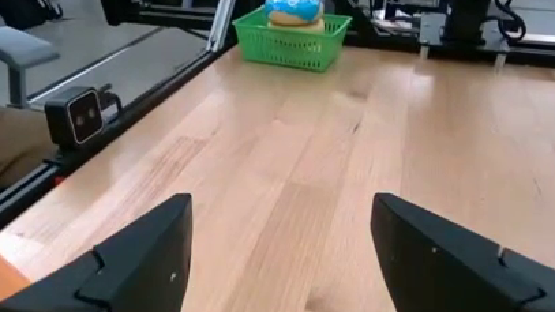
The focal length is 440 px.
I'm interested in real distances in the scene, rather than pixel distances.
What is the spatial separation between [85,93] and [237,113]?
0.17 meters

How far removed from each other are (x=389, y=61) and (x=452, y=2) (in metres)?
0.13

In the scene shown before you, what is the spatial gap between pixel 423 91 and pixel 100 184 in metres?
0.40

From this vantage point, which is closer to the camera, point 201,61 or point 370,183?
point 370,183

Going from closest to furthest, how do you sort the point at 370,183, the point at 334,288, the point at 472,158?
1. the point at 334,288
2. the point at 370,183
3. the point at 472,158

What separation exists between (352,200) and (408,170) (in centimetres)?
7.4

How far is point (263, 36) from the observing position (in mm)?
603

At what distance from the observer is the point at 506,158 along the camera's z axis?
0.43m

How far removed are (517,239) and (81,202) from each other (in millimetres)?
333

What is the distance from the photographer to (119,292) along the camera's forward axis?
0.203 feet

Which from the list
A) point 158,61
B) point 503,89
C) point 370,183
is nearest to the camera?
point 370,183

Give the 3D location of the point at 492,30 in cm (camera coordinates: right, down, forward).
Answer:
(32.7, -19.2, 68.9)

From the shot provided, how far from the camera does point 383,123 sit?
486 mm

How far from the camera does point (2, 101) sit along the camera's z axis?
225.4 centimetres

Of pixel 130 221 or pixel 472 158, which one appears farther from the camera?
pixel 472 158

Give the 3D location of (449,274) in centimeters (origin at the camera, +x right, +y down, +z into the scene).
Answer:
(2.8, 2.0, 7.6)

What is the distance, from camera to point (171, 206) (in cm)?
9.6

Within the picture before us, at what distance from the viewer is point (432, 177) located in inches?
15.70

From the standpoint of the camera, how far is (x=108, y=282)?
0.06 m

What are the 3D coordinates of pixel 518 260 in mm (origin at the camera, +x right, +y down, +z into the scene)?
(38, 16, 73)

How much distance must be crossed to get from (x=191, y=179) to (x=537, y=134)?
0.36m

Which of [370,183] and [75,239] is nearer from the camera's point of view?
[75,239]

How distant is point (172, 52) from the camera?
9.817ft
